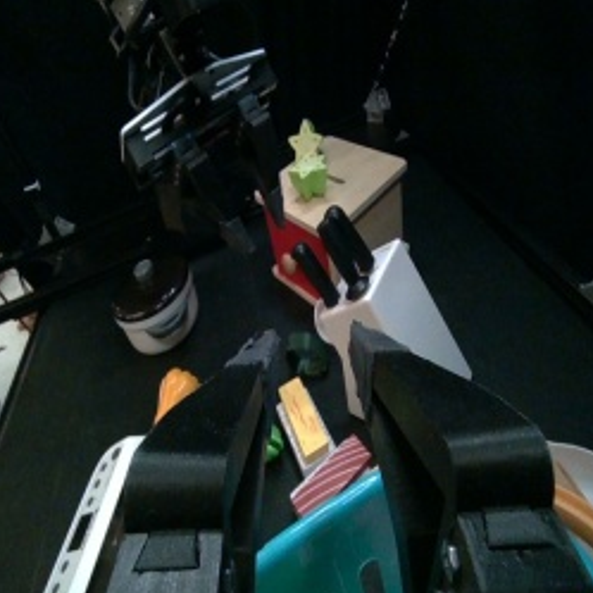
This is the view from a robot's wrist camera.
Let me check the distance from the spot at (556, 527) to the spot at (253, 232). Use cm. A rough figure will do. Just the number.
61
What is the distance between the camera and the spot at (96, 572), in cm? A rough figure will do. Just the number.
31
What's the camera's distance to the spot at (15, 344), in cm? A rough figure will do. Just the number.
152
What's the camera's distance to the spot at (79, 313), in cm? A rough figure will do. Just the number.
61
